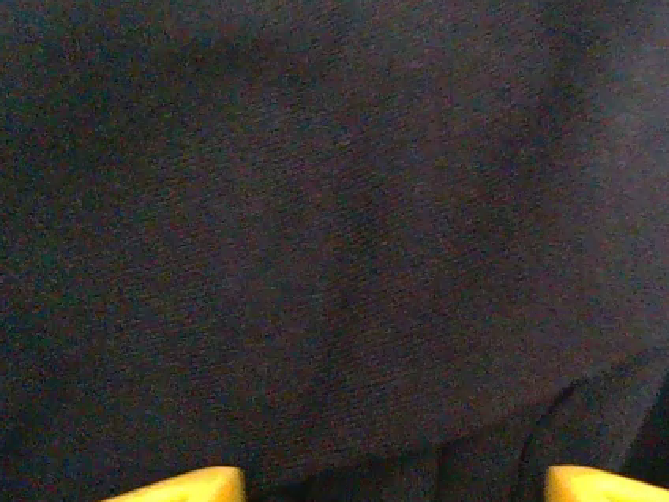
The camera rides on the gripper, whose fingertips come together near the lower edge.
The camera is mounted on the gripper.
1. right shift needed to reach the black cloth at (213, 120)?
No
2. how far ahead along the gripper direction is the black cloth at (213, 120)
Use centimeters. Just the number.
1.3
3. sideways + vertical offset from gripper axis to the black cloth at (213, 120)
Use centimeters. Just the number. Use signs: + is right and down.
[-2.4, -5.4]
